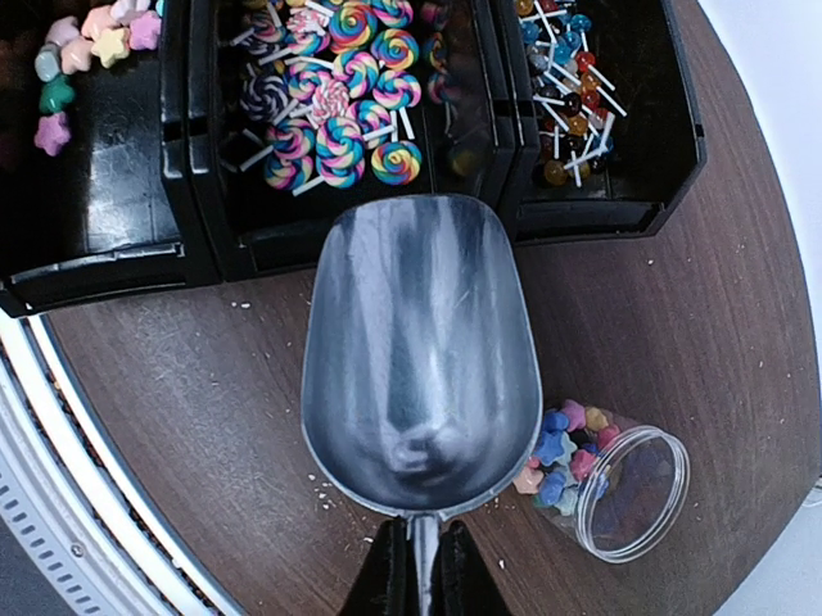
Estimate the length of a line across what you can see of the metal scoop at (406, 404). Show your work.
Actual span ≈ 5.9 cm
Edges: (302, 404), (541, 404)
Span in pixels = 541 − 302 = 239 px
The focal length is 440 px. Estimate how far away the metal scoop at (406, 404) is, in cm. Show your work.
Distance = focal length × actual span ÷ span in pixels = 440 × 5.9 ÷ 239 = 10.9 cm
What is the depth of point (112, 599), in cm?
21.2
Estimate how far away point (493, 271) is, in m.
0.125
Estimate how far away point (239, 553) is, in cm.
24.4
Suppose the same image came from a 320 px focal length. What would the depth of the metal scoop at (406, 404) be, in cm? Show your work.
Distance = focal length × actual span ÷ span in pixels = 320 × 5.9 ÷ 239 = 7.9 cm
